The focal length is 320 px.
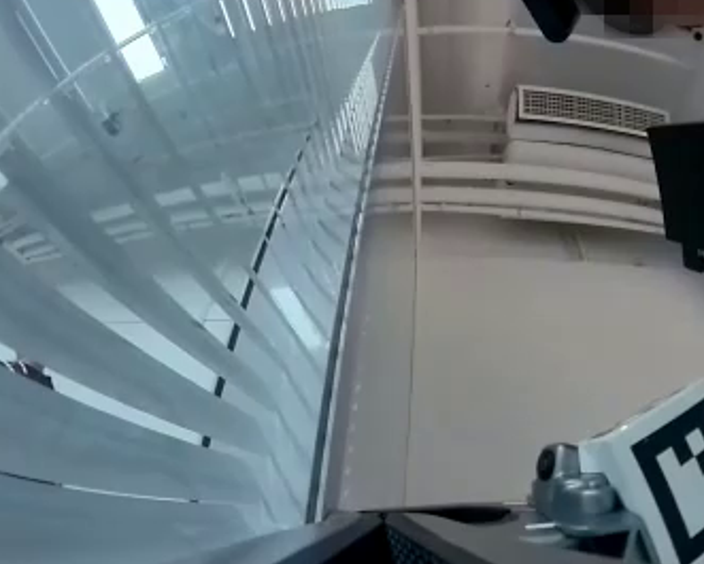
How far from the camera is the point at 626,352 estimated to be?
1.373 m

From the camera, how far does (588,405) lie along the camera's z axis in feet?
4.141

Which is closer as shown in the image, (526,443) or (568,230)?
(526,443)

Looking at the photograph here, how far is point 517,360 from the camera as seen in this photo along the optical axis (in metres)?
1.442

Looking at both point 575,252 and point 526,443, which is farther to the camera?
point 575,252

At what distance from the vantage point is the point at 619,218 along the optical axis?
1.611 m

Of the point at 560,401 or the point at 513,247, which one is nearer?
the point at 560,401

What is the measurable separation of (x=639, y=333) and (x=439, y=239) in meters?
1.289

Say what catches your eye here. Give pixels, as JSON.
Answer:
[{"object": "slats", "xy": [5, 330]}]

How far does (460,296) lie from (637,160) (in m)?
1.296

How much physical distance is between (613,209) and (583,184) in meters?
0.325

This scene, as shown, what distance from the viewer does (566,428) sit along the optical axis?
122.3 centimetres

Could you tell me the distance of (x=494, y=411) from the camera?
1324 millimetres

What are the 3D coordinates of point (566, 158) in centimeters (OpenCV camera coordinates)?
(108.5, -67.3, 145.6)

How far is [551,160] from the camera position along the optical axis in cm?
145.9

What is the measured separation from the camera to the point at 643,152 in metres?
1.378

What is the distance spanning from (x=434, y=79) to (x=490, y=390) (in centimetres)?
154.1

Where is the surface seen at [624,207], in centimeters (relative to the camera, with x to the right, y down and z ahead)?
(159.1, -50.5, 156.8)
